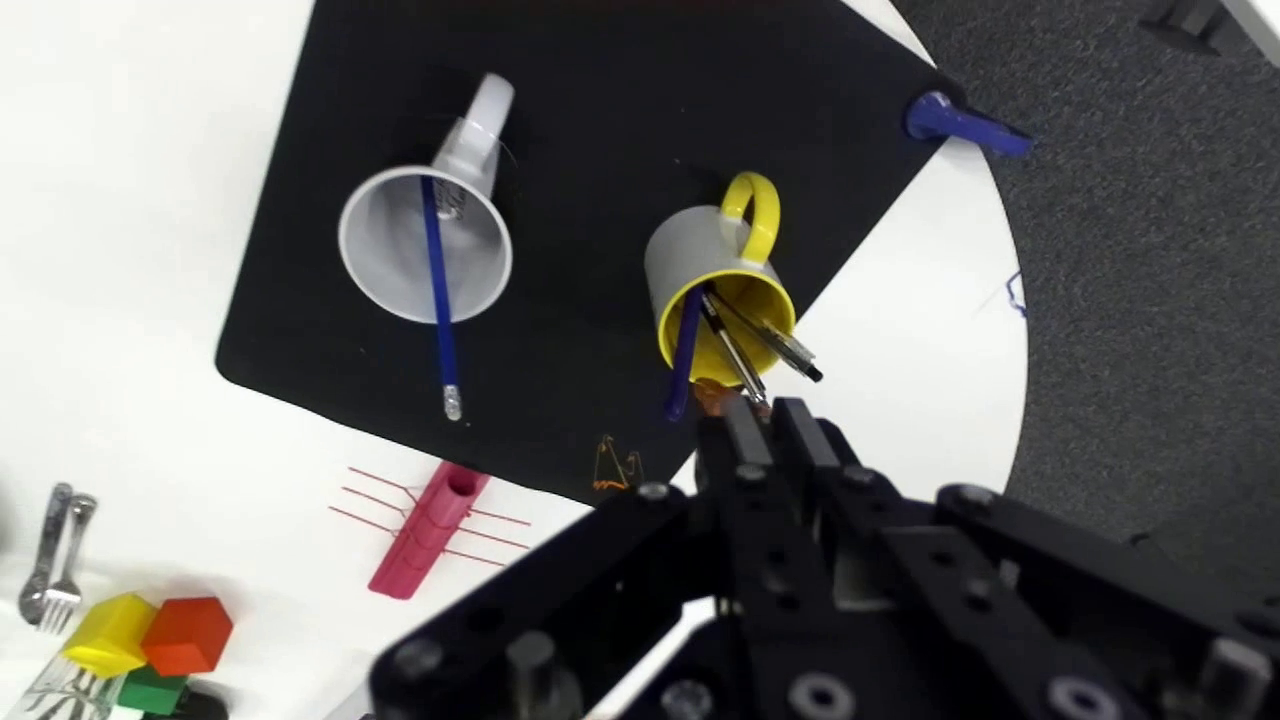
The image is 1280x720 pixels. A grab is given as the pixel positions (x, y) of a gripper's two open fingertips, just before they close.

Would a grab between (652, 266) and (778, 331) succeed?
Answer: No

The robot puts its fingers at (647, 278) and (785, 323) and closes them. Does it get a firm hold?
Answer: No

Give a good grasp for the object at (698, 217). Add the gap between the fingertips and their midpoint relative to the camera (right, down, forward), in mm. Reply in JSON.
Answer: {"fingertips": [[644, 322], [794, 280]], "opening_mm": 90, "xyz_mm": [45, -36, 422]}

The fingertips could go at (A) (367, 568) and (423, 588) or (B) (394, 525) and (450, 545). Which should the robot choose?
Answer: B

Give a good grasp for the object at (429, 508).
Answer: [[396, 511], [465, 533]]

